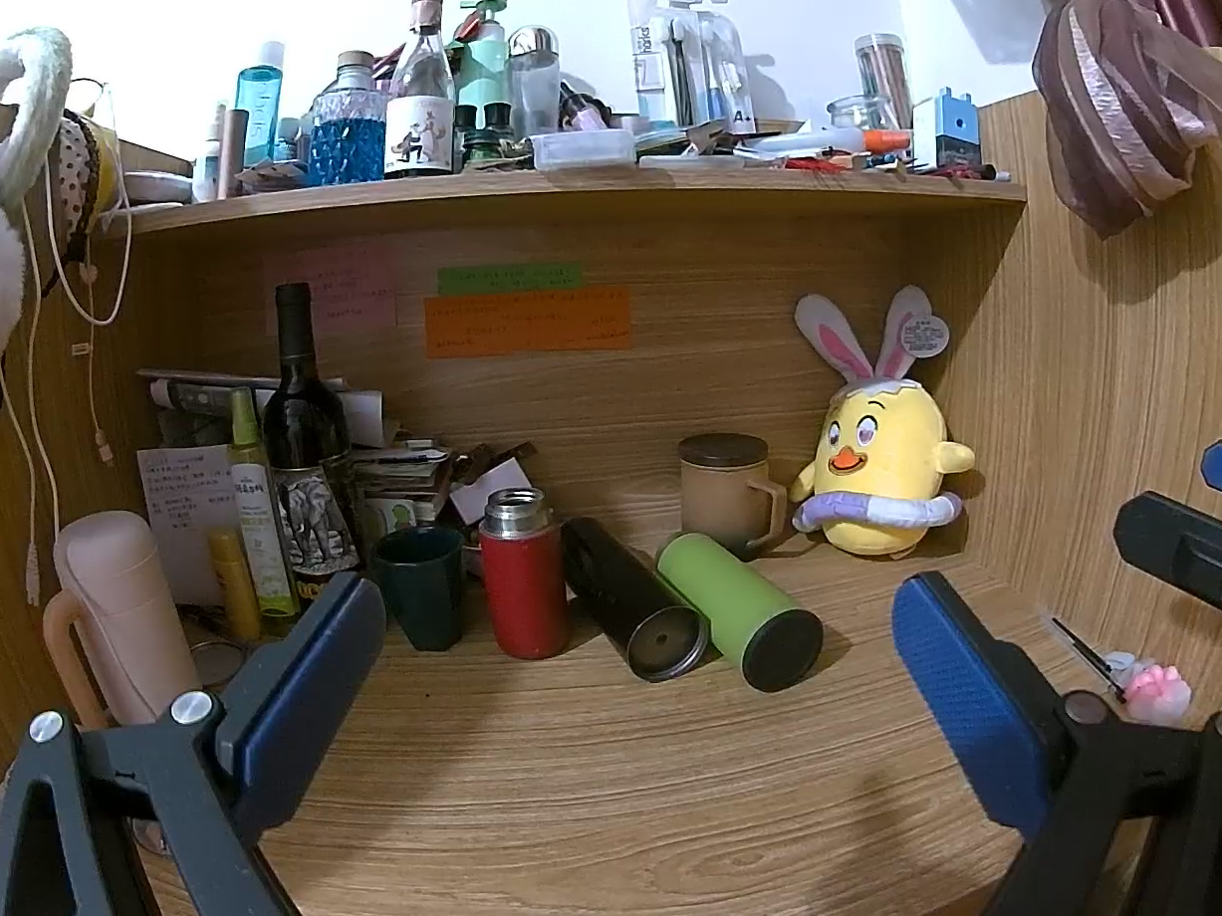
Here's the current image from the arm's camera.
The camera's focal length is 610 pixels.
- A crop window starts centred on the image; to move it farther from the wine bottle @ (304,418), should it slide right or left?
- Right.
- To set a block down between the red flask and the yellow plush chick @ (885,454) in the image, which side of the red flask should it go on, right or left?
- Right.
- Suppose the wine bottle @ (304,418) and the red flask switched positions. On which side of the wine bottle @ (304,418) would the red flask then be, right or left?
- Left.
- If someone accidentally deleted half the image and the yellow plush chick vanished, which half went, left or right?
- Right.
